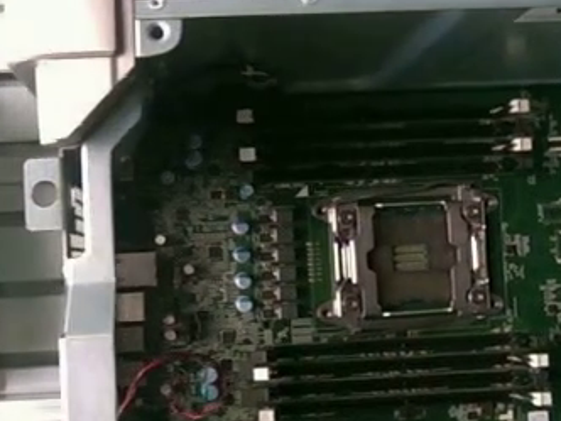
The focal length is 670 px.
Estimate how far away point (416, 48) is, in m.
0.298
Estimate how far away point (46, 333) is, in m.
0.375
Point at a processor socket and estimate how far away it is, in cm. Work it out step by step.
Position in the image: (408, 252)
Endpoints: (331, 264), (486, 251)
Apparent span = √((486 − 331)² + (264 − 251)²) = 156 px
Physical span ≈ 8.5 cm
Depth = focal length × physical span ÷ apparent span = 670 × 8.5 ÷ 156 = 36.5 cm
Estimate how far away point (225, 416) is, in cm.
36.0
